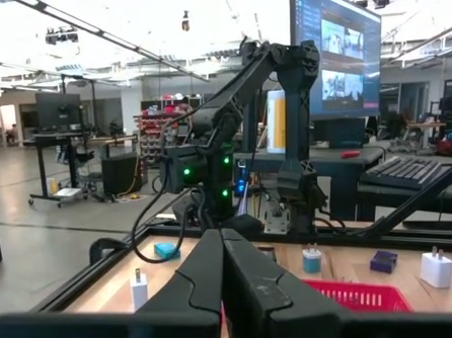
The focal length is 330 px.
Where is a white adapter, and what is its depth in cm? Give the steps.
Location: (436, 263)
Opposite edges: (435, 286), (438, 252)
Size in the image = √((438 - 435)² + (286 - 252)²) = 34 px
Physical size ≈ 5.5 cm
Distance from the camera = focal length · physical size / size in the image = 330 · 5.5 / 34 = 53.4 cm
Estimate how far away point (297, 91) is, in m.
0.663
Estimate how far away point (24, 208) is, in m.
4.057
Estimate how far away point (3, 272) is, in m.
2.439
